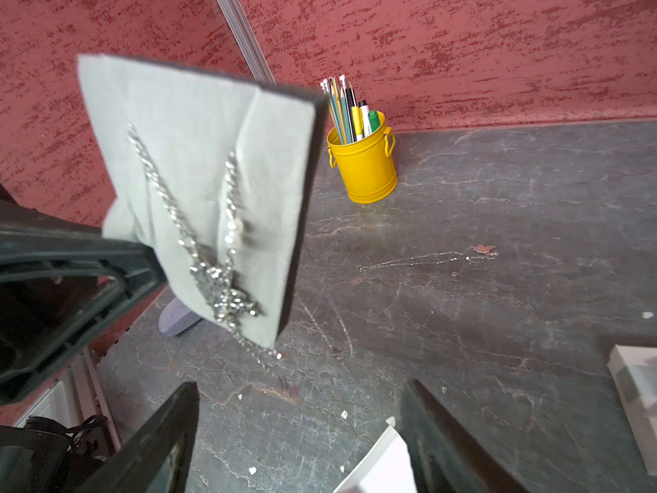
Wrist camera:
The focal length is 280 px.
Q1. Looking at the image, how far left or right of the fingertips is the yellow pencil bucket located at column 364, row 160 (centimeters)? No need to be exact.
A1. 11 cm to the right

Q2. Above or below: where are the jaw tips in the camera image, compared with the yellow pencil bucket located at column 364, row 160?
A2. Below

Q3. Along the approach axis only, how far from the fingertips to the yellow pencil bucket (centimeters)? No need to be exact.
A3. Approx. 38 cm

